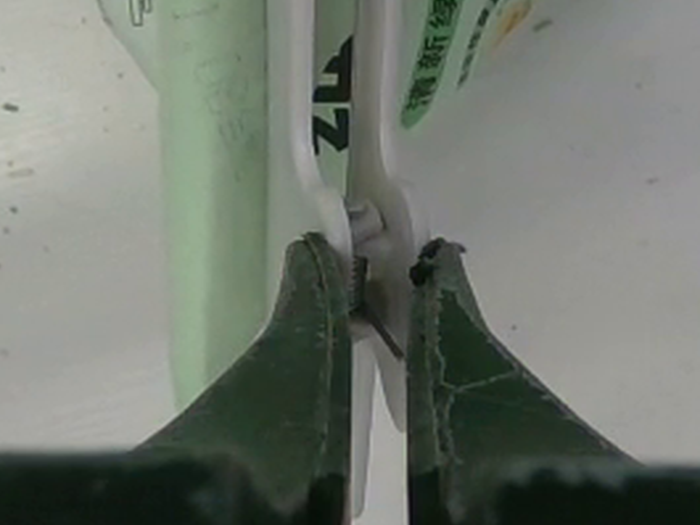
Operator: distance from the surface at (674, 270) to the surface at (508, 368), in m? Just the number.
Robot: 0.304
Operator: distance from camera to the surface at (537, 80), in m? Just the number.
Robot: 0.352
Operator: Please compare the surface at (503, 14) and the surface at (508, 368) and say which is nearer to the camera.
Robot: surface at (508, 368)
